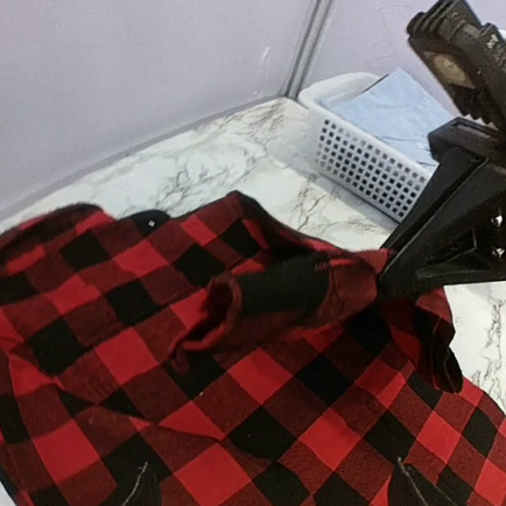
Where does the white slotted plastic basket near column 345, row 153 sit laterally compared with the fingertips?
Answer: From here, 9.2 centimeters right.
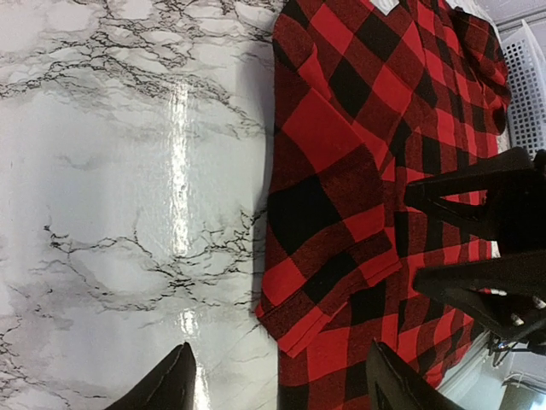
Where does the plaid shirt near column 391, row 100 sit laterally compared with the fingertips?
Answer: From here, 9.8 centimeters right.
